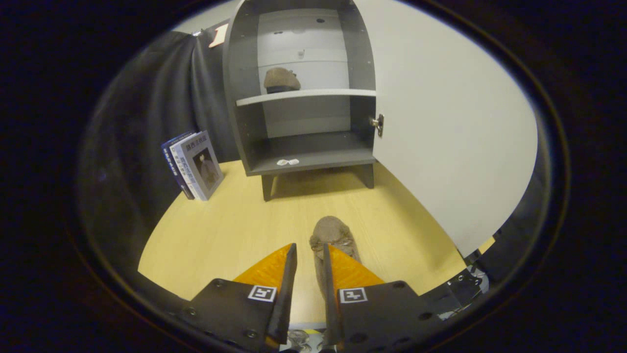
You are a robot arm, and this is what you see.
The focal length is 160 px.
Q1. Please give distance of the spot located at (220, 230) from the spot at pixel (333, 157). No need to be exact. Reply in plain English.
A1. Roughly 41 centimetres in a straight line.

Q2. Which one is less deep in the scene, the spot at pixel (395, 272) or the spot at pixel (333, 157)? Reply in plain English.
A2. The spot at pixel (395, 272) sits closer.

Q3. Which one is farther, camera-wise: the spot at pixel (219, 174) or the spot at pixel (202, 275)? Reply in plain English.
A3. The spot at pixel (219, 174) sits farther back.

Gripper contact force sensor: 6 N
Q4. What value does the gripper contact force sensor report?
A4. 6 N

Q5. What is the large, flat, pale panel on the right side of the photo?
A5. An open cabinet door

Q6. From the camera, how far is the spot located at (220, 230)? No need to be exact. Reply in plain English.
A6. Maybe 39 centimetres.

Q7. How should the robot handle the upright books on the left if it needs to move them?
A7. It should grip them gently but securely by their covers and keep them upright so that they do not topple.

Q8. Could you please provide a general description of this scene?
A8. A small grey cabinet with an open door stands on a light wood-toned surface, with brownish items on a shelf and in front of the gripper. Books stand upright to the left, near dark fabric. The gripper's two jaws, with orange parts and black-and-white markers, extend into view from the bottom.

